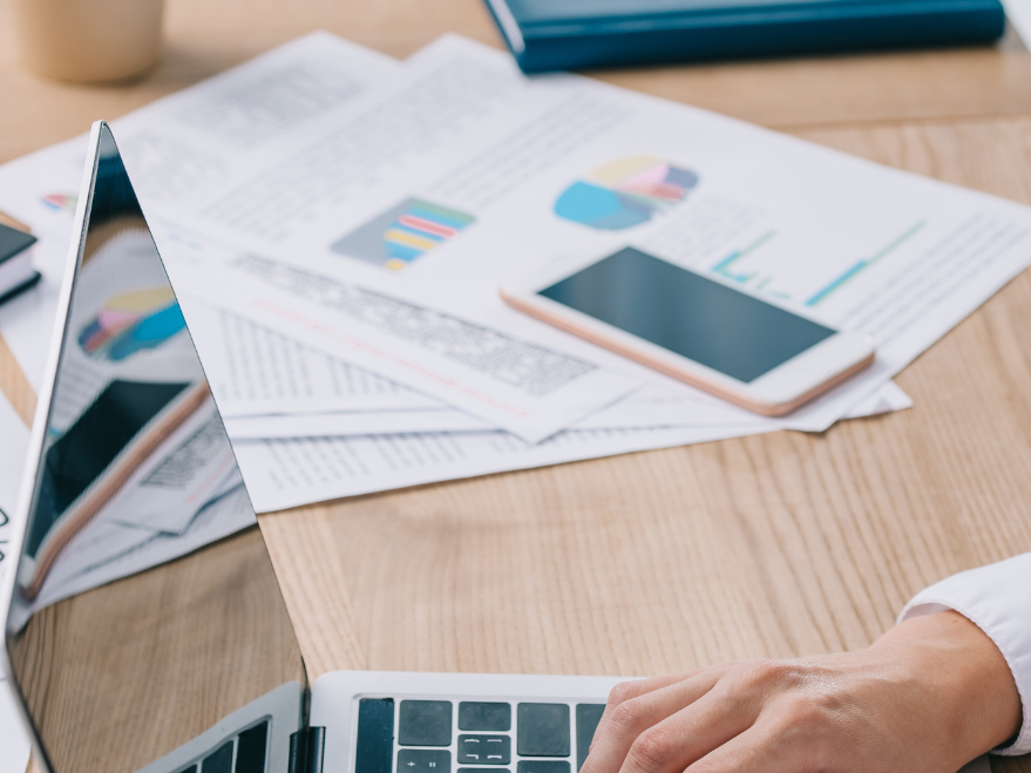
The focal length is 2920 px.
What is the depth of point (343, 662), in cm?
90.9
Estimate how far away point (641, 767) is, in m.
0.844
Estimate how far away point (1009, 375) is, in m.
1.059
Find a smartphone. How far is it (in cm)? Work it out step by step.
Position in the image: (694, 327)
Endpoints: (506, 286), (862, 368)
Span in the image = √((862 − 506)² + (368 − 286)²) = 365 px
True span ≈ 13.3 cm
Distance = focal length × true span / span in the image = 2920 × 13.3 / 365 = 106.4 cm
